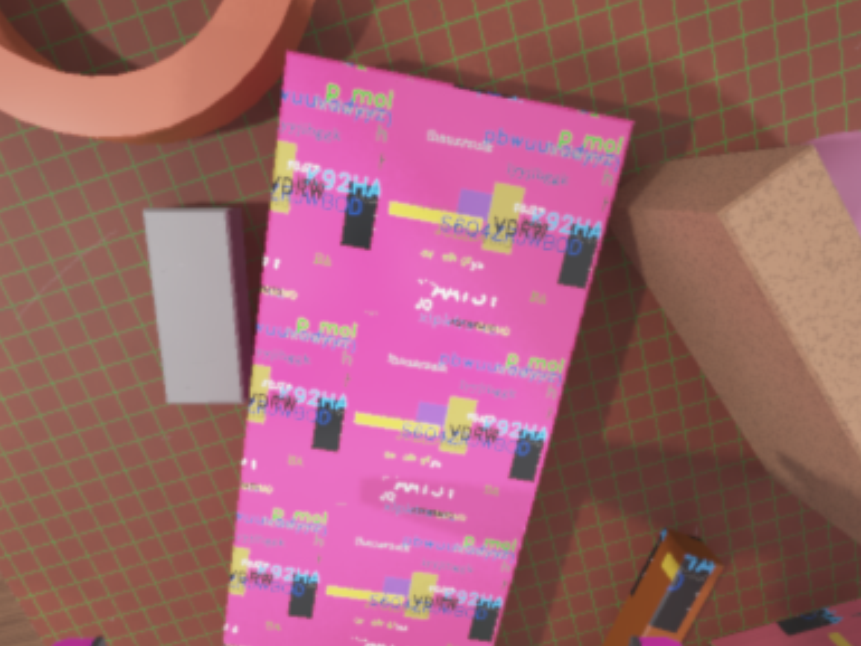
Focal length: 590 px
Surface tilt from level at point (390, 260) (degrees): 0
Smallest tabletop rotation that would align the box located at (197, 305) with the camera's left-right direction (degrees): 89
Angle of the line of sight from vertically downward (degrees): 13
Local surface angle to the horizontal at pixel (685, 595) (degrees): 0
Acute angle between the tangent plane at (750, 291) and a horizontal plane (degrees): 89
